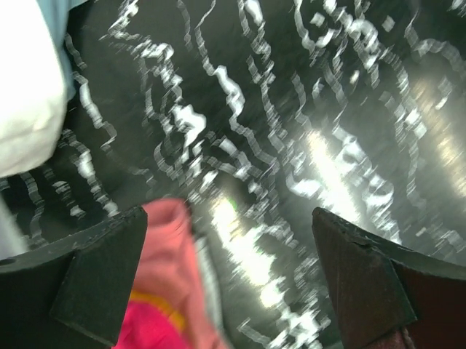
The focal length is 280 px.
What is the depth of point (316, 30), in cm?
28.2
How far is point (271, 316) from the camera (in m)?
0.31
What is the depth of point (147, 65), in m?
0.29
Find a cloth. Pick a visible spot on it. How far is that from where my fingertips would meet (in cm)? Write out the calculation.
Where the fingertips would meet: at (230, 214), depth ~ 14.9 cm
Cloth: at (167, 273), depth ~ 26.3 cm
Forward = object depth - fingertip depth = 26.3 - 14.9 = 11.4 cm
Right of the fingertips ~ -6.0 cm
Down from the fingertips ~ 7.0 cm
Total distance = sqrt(forward**2 + right**2 + down**2) = sqrt(11.4**2 + (-6.0)**2 + 7.0**2) = 14.7 cm
